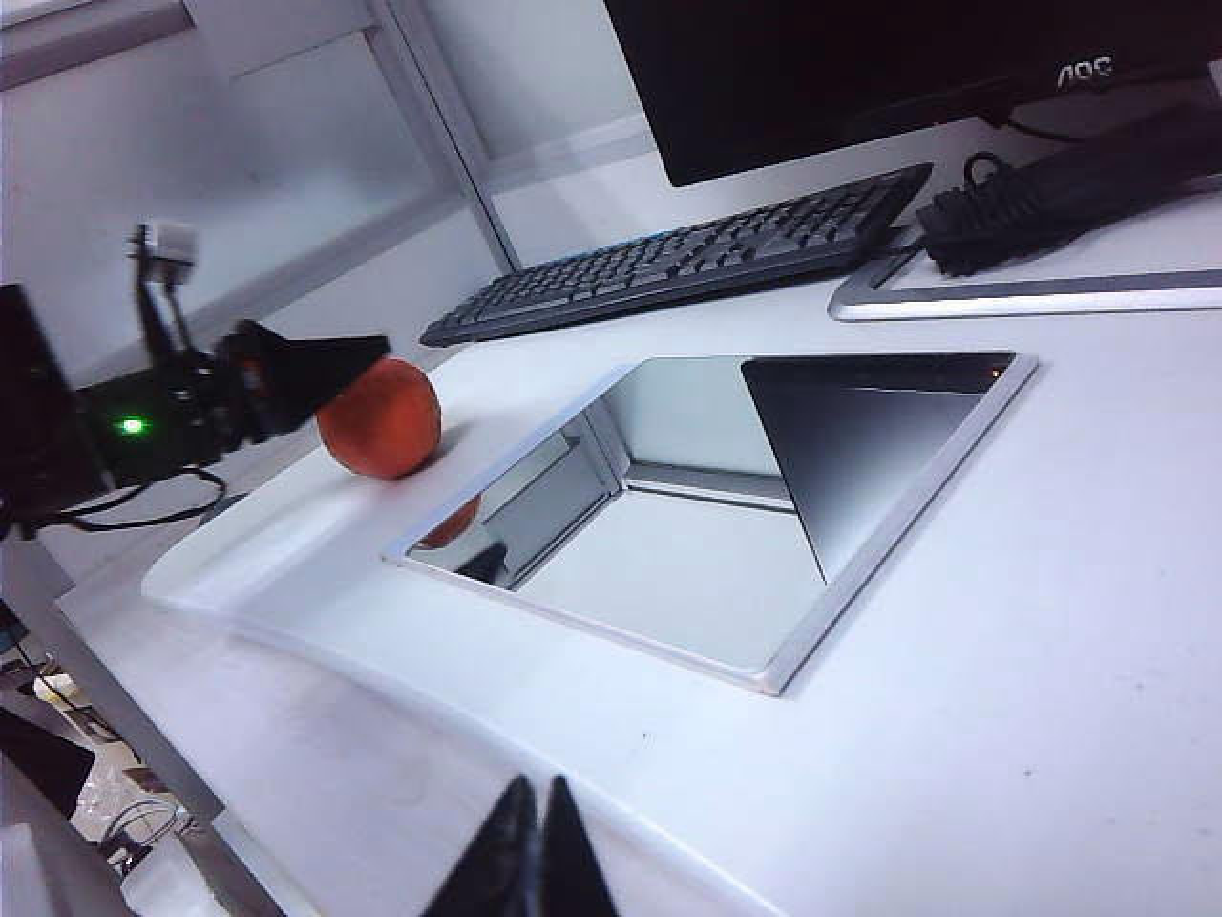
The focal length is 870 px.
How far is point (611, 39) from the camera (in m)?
0.78
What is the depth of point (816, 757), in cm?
23.7
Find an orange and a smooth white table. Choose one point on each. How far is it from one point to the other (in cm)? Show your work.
Orange: at (377, 419), depth: about 52.6 cm
Smooth white table: at (995, 633), depth: about 25.0 cm
Difference in the image plane: about 26.5 cm
Depth difference = 52.6 - 25.0 = 27.6 cm
Straight-line distance = sqrt(difference in the image plane^2 + depth difference^2) = sqrt(26.5^2 + 27.6^2) = 38.3 cm
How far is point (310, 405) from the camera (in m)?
0.47
